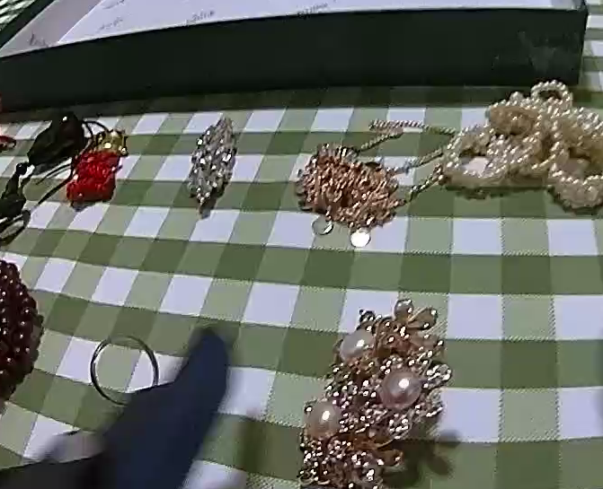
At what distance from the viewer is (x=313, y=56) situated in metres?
0.216

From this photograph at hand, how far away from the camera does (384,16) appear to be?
0.631 feet

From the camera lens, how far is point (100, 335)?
6.56 inches

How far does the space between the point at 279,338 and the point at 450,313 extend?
0.047 metres

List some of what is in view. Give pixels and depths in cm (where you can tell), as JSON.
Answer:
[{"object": "silver brooch", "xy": [211, 163], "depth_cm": 20.2}, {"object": "gold chain", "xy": [349, 190]}, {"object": "pearl brooch", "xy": [376, 397], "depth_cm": 11.8}, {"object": "small ring", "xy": [126, 367]}, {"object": "green tray", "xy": [290, 56], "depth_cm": 21.8}]

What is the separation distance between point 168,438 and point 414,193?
0.119 meters

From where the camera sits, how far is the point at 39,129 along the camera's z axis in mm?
267

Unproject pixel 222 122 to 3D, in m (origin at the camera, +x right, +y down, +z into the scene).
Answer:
(-0.032, -0.047, 0.213)

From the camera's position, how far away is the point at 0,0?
509mm

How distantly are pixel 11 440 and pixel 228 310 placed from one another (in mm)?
83

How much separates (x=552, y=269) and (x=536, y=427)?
0.049m

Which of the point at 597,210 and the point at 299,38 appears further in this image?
the point at 299,38

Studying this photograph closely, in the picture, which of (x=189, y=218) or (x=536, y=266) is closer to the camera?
(x=536, y=266)

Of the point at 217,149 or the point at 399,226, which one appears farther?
the point at 217,149

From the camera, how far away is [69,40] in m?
0.342

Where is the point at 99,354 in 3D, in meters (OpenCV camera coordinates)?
(-0.064, 0.035, 0.161)

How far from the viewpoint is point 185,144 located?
224mm

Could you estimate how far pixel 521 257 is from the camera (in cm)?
15.0
